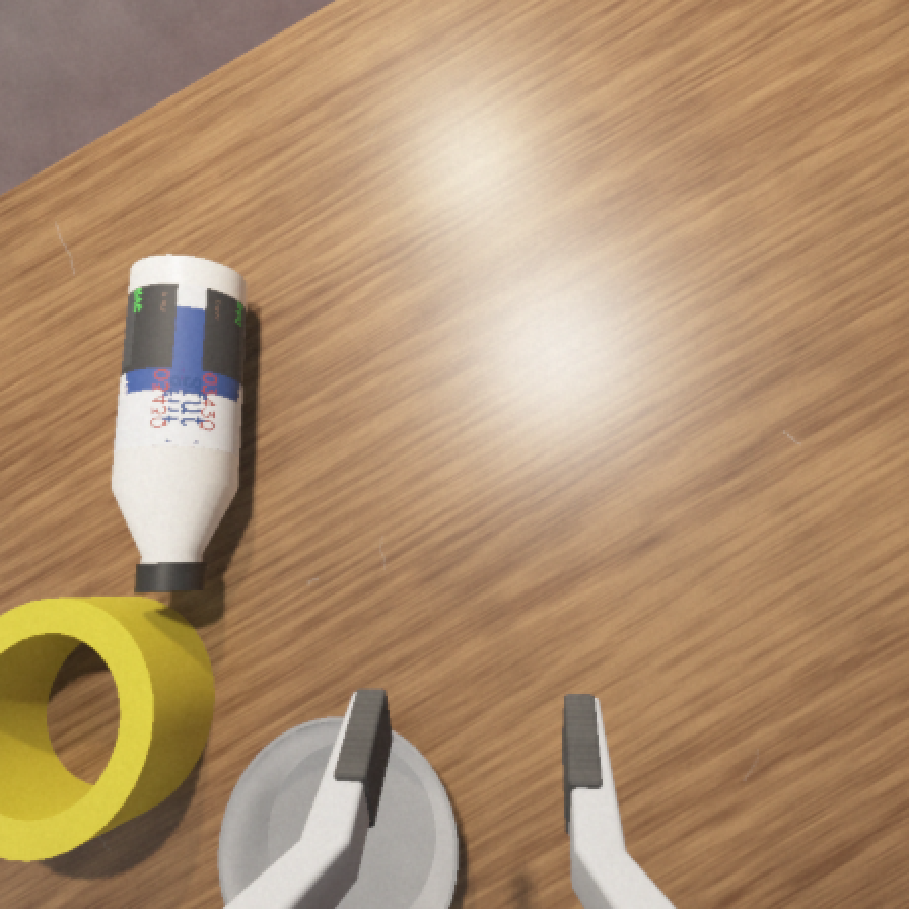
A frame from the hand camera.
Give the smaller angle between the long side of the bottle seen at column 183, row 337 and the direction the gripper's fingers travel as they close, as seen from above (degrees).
86 degrees.
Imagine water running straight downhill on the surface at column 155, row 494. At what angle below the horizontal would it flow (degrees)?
28 degrees.
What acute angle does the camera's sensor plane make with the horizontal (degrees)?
16 degrees.
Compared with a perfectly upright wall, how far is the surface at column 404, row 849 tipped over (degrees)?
90 degrees.
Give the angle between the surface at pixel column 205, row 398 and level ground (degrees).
55 degrees.
